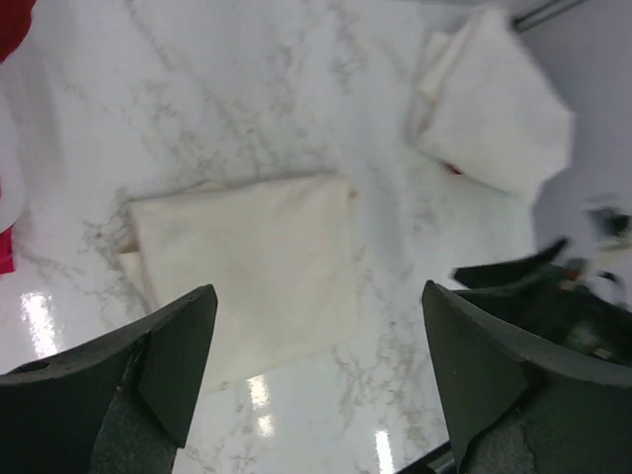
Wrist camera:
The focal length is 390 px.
[request] Advance the TCP 6 inches along its approach direction: would it remain short of the cloth seen at (269,242)? Format: JSON
[reply] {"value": true}
[request] L/R offset to the cloth seen at (269,242) from the tips (inches)? Format: JSON Count left as positive.
[reply] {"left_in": 2.4}
